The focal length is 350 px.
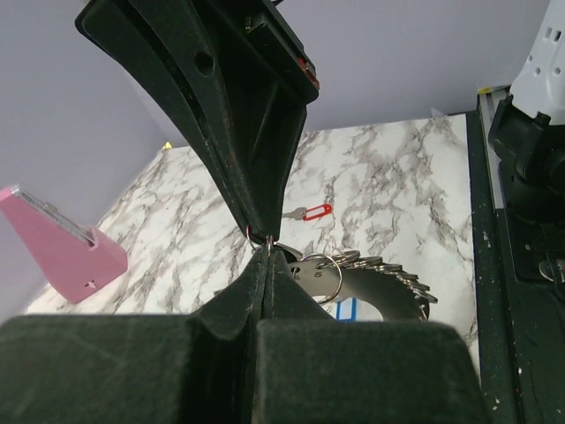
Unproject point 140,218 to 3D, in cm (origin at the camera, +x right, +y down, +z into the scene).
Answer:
(-29.1, 0.5, 69.6)

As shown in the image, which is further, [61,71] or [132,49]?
[61,71]

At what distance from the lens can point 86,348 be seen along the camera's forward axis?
32 mm

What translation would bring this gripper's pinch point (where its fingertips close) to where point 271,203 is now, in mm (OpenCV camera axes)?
(0, -25, 13)

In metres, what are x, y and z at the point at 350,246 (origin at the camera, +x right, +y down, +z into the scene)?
(0.090, 0.042, 0.472)

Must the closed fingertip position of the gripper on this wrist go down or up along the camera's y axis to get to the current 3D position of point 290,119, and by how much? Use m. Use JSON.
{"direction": "up", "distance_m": 0.070}

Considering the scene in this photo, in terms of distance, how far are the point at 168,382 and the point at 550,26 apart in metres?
0.375

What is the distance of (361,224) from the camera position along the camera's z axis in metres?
0.494

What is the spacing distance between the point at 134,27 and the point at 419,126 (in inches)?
22.44

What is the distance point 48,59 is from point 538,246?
846mm

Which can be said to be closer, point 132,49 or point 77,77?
point 132,49

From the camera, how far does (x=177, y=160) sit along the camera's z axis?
2.718 feet

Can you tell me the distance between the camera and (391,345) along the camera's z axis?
3.2 cm

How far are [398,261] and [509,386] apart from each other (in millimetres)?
169

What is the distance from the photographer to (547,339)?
31.9cm

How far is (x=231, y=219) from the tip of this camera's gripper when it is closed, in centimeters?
45.7

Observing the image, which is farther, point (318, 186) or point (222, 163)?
point (318, 186)

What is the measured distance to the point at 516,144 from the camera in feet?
1.099

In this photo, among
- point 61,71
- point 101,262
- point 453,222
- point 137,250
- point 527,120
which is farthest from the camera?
point 61,71

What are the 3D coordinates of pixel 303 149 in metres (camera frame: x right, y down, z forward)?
(0.036, -0.131, 0.684)

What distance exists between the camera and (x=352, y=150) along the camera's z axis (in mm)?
628

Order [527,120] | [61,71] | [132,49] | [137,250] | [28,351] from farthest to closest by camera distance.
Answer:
[61,71] → [137,250] → [527,120] → [132,49] → [28,351]

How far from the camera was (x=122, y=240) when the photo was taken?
66.3 centimetres

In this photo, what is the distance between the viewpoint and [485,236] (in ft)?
1.385

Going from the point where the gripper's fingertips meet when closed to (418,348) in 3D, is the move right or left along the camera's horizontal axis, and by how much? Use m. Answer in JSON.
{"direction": "right", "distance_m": 0.019}

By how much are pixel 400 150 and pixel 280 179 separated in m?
0.466

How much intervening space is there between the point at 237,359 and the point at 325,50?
2.244ft
